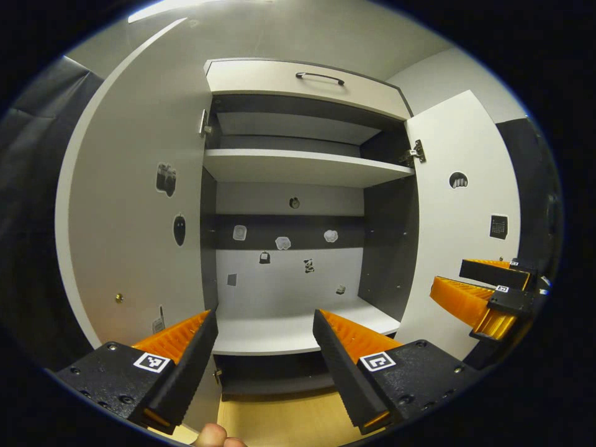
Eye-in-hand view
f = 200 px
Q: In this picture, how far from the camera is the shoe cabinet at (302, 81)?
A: 31.4 cm
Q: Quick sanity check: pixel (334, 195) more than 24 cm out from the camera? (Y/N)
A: Y
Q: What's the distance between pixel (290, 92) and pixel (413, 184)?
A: 33.5 cm
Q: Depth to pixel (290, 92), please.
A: 30.9 cm
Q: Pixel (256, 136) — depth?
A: 53.3 cm
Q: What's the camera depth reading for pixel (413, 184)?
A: 38.5 cm
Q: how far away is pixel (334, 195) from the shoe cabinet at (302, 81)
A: 38.2 cm
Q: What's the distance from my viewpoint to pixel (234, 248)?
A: 53.0 cm
